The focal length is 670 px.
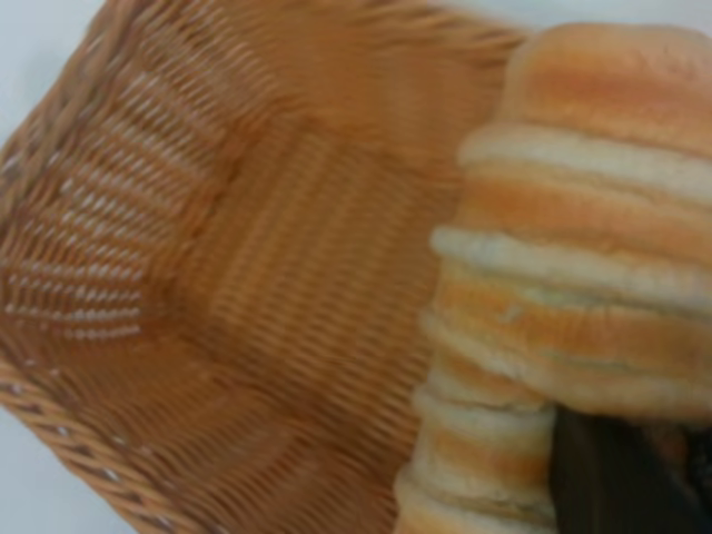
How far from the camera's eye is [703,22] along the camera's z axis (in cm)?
27.7

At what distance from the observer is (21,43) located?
15.11 inches

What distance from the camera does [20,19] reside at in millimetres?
388
